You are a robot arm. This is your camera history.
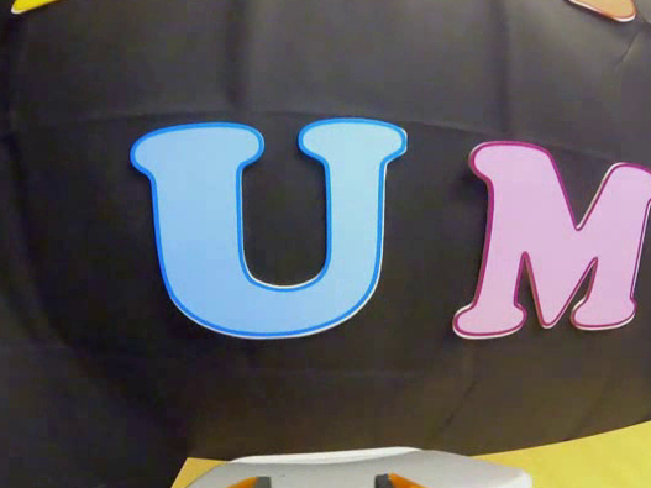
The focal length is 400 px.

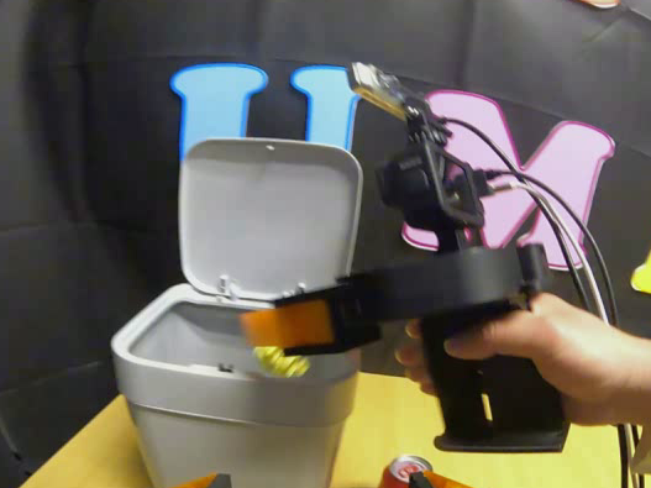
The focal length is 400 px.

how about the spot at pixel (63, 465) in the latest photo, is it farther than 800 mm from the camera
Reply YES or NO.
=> NO
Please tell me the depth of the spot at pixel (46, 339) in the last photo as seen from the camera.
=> Approximately 671 mm
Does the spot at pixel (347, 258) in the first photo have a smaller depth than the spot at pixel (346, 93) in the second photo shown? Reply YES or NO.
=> YES
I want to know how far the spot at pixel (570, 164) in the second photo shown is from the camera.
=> Approximately 595 mm
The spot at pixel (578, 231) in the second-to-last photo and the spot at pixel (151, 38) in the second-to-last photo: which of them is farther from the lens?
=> The spot at pixel (578, 231) in the second-to-last photo
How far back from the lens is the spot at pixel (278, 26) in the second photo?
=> Approximately 554 mm
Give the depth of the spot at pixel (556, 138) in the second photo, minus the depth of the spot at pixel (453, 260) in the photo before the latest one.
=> 82 mm
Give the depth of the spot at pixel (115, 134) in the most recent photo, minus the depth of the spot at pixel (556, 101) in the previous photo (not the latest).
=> 160 mm
